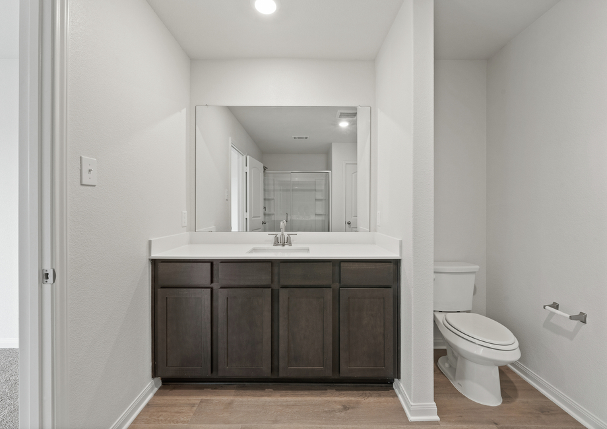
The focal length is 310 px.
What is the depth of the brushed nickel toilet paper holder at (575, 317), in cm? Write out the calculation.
Edge pixels: (543, 305), (586, 321)
Physical size ≈ 26.5 cm
Apparent size = sqrt((586 - 543)^2 + (321 - 305)^2) = 46 px
Distance = focal length * physical size / apparent size = 310 * 26.5 / 46 = 178.6 cm
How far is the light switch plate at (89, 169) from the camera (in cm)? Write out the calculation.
Edge pixels: (88, 157), (88, 185)
Physical size ≈ 12.3 cm
Apparent size = 185 - 157 = 28 px
Distance = focal length * physical size / apparent size = 310 * 12.3 / 28 = 136.2 cm
